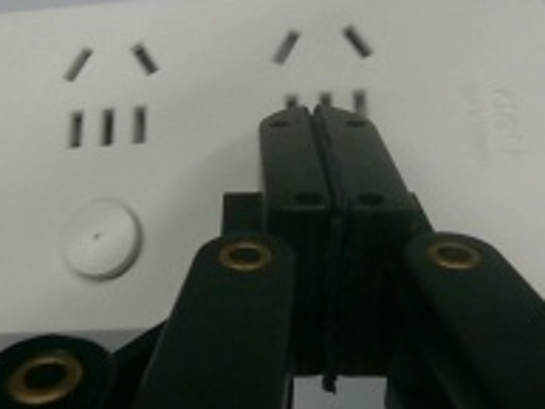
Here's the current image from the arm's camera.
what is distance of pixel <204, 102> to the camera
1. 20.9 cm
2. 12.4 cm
2.
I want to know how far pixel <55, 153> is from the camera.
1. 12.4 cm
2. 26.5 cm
1.
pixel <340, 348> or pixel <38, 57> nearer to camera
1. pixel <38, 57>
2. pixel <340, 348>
2.
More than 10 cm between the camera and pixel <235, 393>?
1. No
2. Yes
1.
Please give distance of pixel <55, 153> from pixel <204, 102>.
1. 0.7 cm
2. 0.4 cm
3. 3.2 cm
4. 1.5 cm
3.
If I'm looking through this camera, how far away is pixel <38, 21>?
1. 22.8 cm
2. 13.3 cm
2.
